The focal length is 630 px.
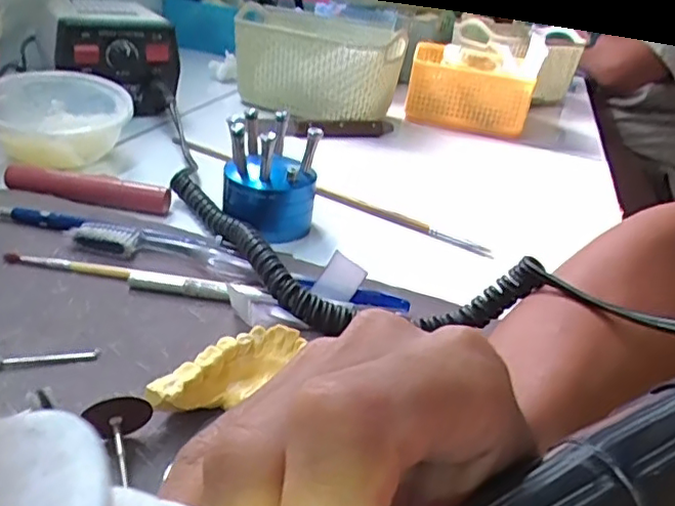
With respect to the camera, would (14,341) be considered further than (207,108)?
No

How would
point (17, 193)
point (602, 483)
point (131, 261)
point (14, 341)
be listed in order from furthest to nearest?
1. point (17, 193)
2. point (131, 261)
3. point (14, 341)
4. point (602, 483)

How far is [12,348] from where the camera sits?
0.267 meters

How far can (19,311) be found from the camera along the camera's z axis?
296mm

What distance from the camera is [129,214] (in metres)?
0.389

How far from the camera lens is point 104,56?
527mm

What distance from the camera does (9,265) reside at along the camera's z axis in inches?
12.72

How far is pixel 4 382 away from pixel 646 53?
116.7 centimetres

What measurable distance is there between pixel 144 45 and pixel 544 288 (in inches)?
16.42

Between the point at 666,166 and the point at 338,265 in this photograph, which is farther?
the point at 666,166

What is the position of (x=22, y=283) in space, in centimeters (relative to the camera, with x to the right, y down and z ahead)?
(-15.9, 1.5, 31.3)

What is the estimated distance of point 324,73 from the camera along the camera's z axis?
586 mm

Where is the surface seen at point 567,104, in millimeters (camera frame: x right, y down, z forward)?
(311, -200, 853)

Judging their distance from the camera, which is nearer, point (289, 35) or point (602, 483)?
point (602, 483)

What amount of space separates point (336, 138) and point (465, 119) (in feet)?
0.507

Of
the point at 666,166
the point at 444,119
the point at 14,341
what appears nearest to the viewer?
the point at 14,341

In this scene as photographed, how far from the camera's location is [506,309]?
0.299 meters

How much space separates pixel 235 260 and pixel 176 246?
3.7 centimetres

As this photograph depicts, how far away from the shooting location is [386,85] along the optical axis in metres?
0.621

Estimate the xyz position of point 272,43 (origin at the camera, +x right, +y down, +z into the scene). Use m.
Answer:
(-0.063, -0.203, 0.605)

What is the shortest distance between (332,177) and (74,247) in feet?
1.164

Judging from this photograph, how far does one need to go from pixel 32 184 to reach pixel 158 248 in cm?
11.4

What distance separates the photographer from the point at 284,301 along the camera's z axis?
30.7 centimetres
